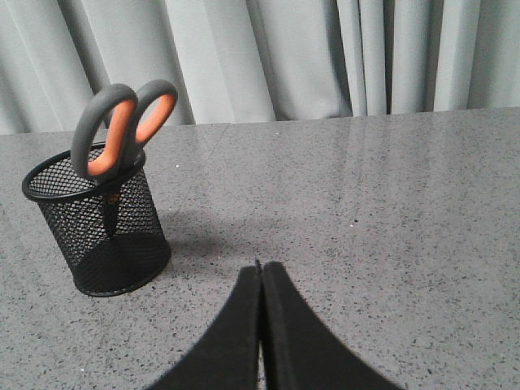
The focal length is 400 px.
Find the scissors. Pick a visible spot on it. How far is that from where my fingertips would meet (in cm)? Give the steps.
Where the fingertips would meet: pixel (265, 294), depth ≈ 11.7 cm
Scissors: pixel (128, 134), depth ≈ 24.8 cm
Forward = object depth - fingertip depth = 24.8 - 11.7 = 13.1 cm
Right of the fingertips ≈ -8.4 cm
Down from the fingertips ≈ -6.4 cm
Total distance = √(forward² + right² + down²) = √(13.1² + (-8.4)² + (-6.4)²) = 16.8 cm
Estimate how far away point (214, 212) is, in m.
0.399
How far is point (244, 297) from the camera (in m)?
0.092
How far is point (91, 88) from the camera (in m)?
0.642
